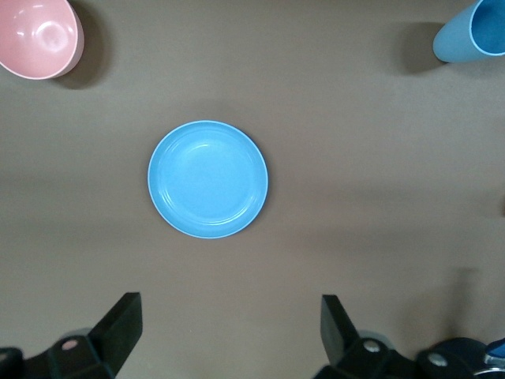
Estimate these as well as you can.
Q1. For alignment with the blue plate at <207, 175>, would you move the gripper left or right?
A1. left

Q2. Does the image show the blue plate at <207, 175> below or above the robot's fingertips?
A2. above

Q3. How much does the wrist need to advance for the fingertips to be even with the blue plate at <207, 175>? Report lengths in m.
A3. 0.365

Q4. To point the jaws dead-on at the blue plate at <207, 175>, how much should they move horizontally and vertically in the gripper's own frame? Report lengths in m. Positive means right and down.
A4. (-0.065, -0.044)

